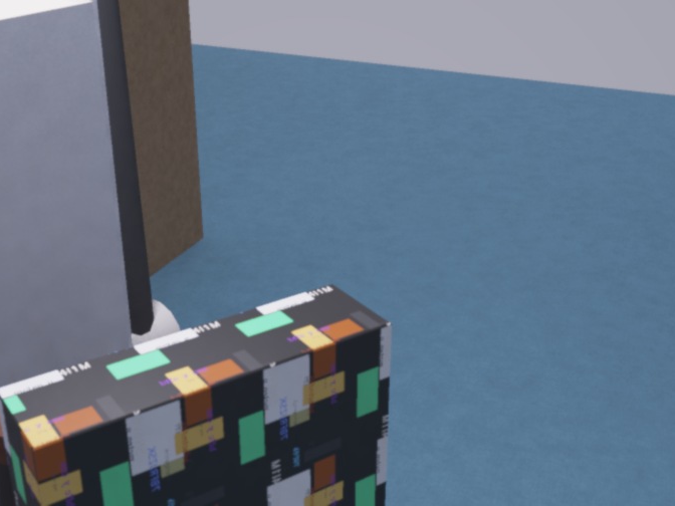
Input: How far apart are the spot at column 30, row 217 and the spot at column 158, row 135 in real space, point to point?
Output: The spot at column 158, row 135 lies at a distance from the spot at column 30, row 217 of about 2.24 meters.
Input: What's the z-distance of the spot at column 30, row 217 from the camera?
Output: Relative to the camera, the spot at column 30, row 217 sits at a depth of 0.51 meters.
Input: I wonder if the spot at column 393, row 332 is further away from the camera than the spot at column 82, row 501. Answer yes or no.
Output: yes
